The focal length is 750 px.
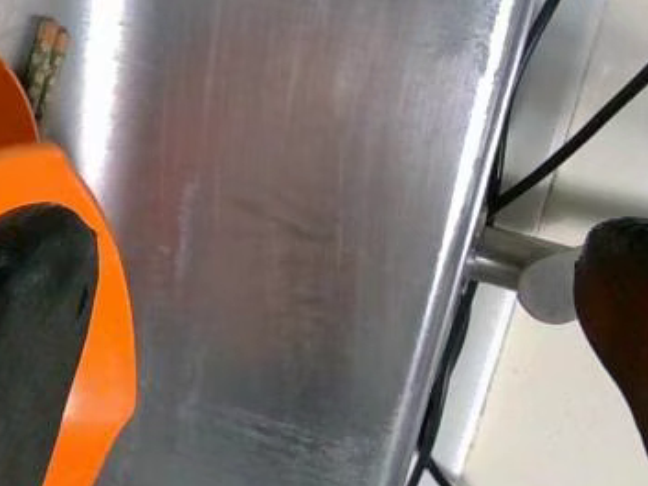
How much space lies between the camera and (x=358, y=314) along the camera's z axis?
331mm

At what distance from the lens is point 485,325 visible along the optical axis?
422 mm

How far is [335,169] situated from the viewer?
307mm

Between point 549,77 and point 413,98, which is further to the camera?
point 549,77

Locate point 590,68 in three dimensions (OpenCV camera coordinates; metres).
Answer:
(0.131, -0.087, 0.364)

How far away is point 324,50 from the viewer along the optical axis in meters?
0.29

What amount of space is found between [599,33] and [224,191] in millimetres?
198

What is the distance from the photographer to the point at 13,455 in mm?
74

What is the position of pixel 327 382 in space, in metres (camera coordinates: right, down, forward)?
(0.001, 0.063, 0.346)

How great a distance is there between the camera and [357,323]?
0.33m

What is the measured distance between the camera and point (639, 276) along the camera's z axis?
0.292 feet

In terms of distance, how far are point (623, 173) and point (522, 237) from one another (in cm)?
7.7

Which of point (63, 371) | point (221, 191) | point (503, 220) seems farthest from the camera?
point (503, 220)

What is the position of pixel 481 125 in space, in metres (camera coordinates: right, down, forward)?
(0.061, -0.046, 0.287)

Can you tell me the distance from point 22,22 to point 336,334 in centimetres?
18.6

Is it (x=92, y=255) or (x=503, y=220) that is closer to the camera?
(x=92, y=255)

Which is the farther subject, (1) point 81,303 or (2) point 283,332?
(2) point 283,332

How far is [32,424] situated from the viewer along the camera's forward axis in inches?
3.11

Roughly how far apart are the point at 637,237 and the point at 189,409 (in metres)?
0.31

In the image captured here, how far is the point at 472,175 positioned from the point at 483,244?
61mm

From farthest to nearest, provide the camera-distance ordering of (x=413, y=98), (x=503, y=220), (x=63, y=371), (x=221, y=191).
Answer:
(x=503, y=220) > (x=221, y=191) > (x=413, y=98) > (x=63, y=371)

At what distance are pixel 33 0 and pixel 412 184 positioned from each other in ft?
0.53

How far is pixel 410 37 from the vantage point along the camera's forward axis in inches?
10.87
